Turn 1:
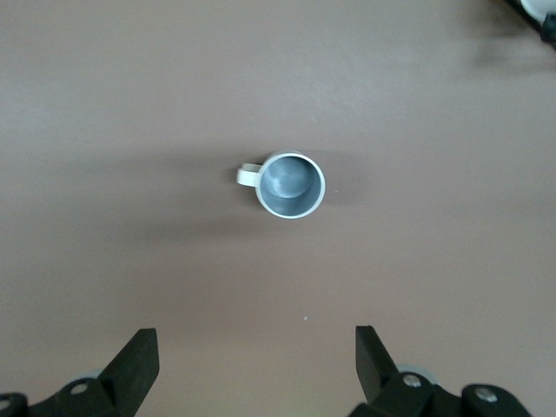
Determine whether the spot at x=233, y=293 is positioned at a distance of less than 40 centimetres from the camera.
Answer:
no
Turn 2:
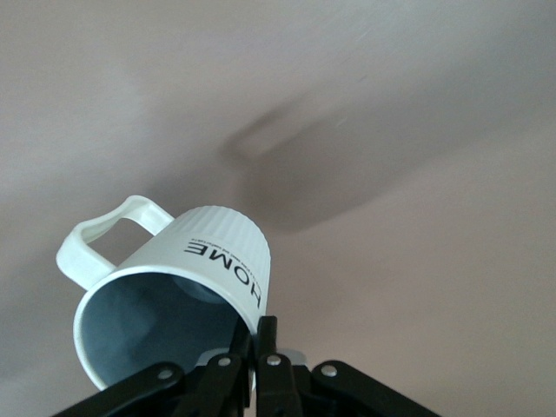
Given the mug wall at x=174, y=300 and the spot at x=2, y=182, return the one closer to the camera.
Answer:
the mug wall at x=174, y=300
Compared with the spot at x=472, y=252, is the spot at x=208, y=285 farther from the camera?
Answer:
no
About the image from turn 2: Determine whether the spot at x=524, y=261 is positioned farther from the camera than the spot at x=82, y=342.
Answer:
yes
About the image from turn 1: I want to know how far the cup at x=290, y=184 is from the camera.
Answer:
50.2 centimetres
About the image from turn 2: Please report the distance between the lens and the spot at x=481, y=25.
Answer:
23.5 centimetres
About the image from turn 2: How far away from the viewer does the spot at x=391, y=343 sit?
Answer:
35.9 centimetres
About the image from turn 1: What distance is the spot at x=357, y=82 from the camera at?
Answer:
46.7 centimetres
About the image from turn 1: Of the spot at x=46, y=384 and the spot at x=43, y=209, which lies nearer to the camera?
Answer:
the spot at x=43, y=209
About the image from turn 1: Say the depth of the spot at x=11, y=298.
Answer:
55.6 centimetres
